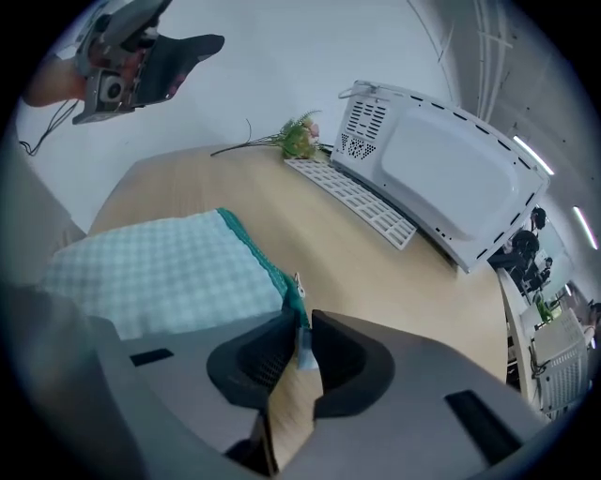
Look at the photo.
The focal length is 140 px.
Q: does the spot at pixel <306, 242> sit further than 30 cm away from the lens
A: no
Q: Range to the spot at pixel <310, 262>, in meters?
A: The camera is separated from the spot at pixel <310, 262> by 0.156 m.
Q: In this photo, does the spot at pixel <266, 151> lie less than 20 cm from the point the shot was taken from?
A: no
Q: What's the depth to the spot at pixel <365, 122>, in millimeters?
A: The depth of the spot at pixel <365, 122> is 264 mm.
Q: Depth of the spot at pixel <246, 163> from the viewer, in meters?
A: The distance from the camera to the spot at pixel <246, 163> is 0.315 m.
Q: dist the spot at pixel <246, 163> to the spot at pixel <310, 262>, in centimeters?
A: Straight-line distance, the spot at pixel <246, 163> to the spot at pixel <310, 262>: 30.8 cm.
